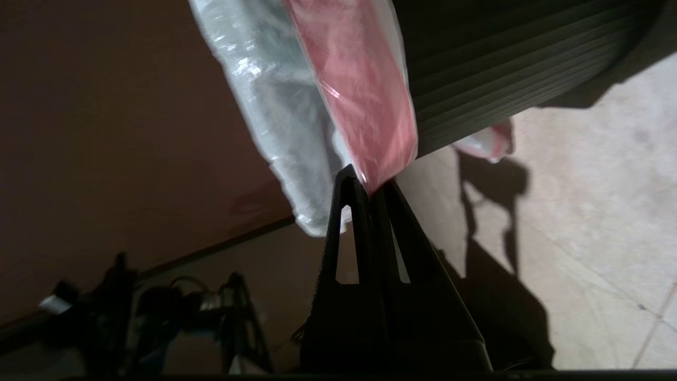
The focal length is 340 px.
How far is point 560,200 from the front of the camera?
377 mm

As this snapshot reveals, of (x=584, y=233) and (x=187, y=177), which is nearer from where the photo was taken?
(x=584, y=233)

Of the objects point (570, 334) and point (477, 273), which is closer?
point (570, 334)

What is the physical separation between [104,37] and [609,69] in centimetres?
69.6

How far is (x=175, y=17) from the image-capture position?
1.919ft

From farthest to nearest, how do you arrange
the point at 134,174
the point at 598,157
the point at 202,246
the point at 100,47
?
the point at 202,246 → the point at 134,174 → the point at 100,47 → the point at 598,157

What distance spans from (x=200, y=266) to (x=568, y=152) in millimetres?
774

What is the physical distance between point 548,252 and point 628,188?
148 millimetres

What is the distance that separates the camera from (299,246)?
0.887 m

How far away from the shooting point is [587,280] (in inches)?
14.91

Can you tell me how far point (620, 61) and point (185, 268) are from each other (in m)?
0.855

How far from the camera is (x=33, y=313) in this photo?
0.758 metres

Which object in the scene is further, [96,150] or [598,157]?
[96,150]

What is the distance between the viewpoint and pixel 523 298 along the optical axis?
0.512 meters

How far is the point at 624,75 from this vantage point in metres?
0.270

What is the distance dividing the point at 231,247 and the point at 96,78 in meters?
0.447

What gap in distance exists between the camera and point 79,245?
2.370 feet

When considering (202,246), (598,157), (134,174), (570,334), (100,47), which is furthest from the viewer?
(202,246)

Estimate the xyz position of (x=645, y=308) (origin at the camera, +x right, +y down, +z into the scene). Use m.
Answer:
(0.294, 0.114, 0.323)

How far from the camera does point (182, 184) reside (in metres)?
0.727

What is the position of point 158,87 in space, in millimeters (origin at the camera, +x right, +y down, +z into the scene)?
(-334, -190, 625)

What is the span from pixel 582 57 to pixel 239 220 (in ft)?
2.413

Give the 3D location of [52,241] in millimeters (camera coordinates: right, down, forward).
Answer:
(-594, 105, 697)
